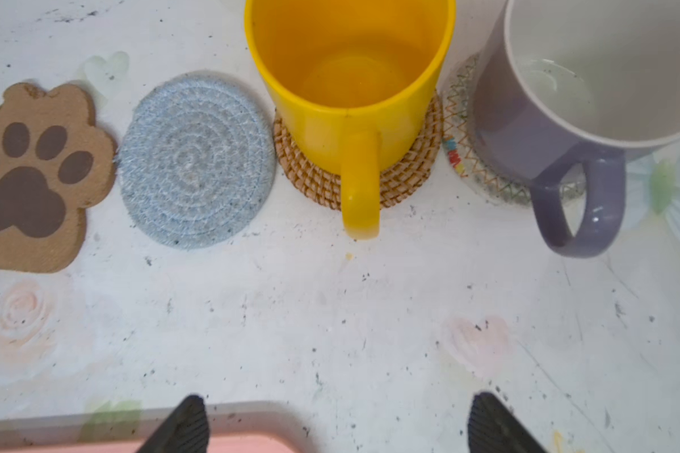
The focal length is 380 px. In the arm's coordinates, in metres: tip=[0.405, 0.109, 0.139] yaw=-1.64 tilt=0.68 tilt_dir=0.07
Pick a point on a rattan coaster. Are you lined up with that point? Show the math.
Rattan coaster: pixel (412, 179)
Spot straight below the gripper: (358, 337)
Error right in the image ≈ 0.035 m
Error up in the image ≈ 0.087 m
Image right, in the arm's axes = (cos(yaw), sin(yaw)) = (cos(-1.64), sin(-1.64)) = (-0.069, -0.998)
Image up, in the arm's axes = (-sin(yaw), cos(yaw)) = (0.998, -0.069)
Move = error right * image right + error up * image up = 0.035 * (-0.069, -0.998) + 0.087 * (0.998, -0.069) = (0.084, -0.041) m
Goal = tip + move = (0.405, 0.109) + (0.084, -0.041) = (0.489, 0.068) m
Length of the move = sqrt(0.084^2 + (-0.041)^2) = 0.093 m
Lined up (within 0.02 m)? 0.093 >= 0.02, so no
